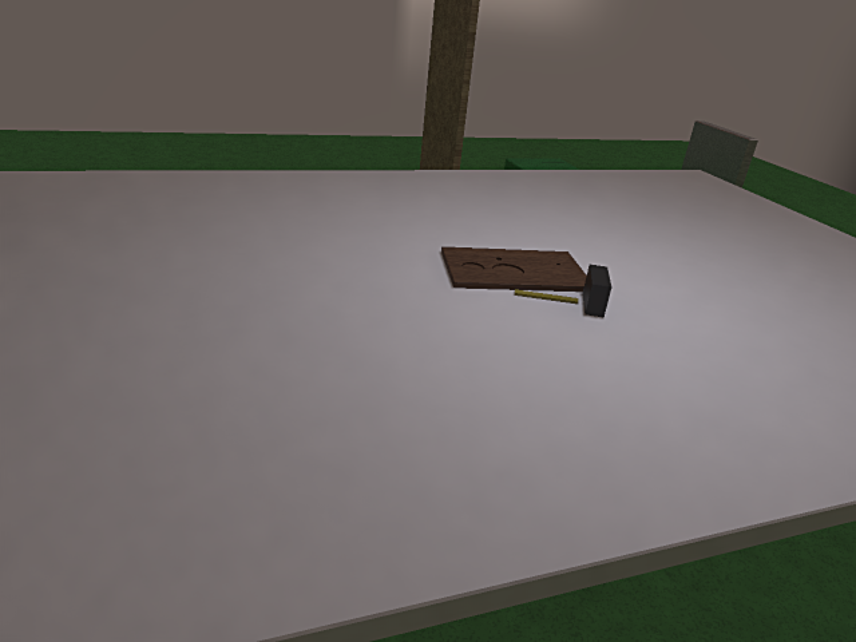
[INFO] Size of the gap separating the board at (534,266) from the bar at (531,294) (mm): 6
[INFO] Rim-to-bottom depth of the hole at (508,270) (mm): 4
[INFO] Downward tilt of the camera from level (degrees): 29
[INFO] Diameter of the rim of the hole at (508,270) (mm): 51
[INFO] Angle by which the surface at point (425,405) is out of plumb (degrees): 90
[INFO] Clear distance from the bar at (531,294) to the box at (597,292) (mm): 8
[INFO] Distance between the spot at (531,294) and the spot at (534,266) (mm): 93
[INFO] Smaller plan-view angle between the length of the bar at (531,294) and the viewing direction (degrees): 86
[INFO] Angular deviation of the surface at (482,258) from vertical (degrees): 88
